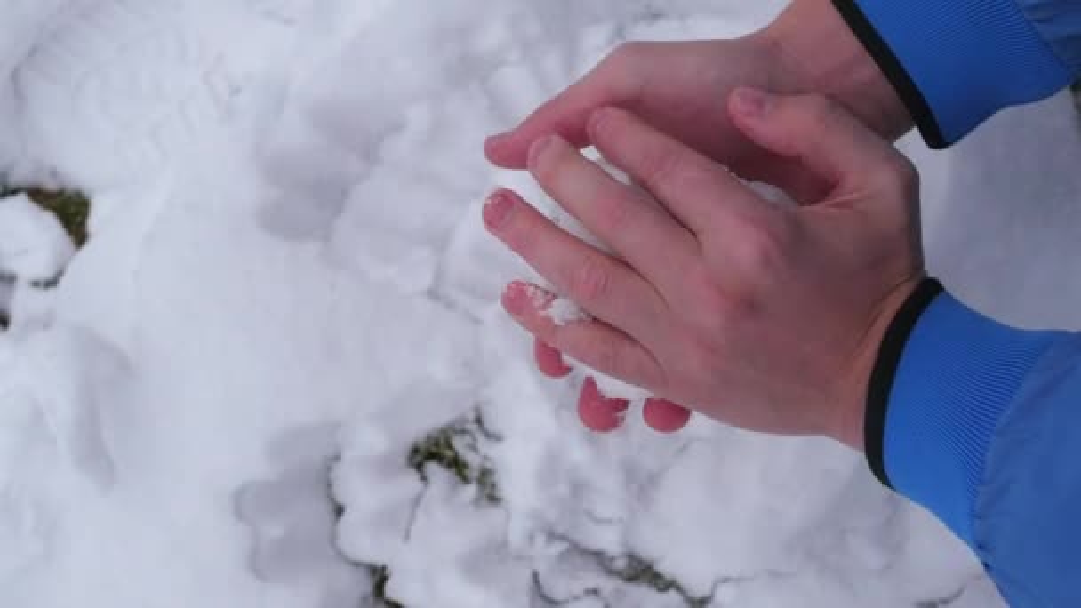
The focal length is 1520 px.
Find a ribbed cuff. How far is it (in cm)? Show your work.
Pixel: (952, 404)
Edge pixels: (921, 504), (978, 313)
Size in the image = sqrt((978 - 921)^2 + (504 - 313)^2) = 199 px
True size: about 8.5 cm
Distance from the camera = focal length * true size / size in the image = 1520 * 8.5 / 199 = 64.9 cm
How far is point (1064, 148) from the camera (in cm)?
81.4
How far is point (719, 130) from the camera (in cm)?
71.5
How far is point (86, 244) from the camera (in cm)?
81.3
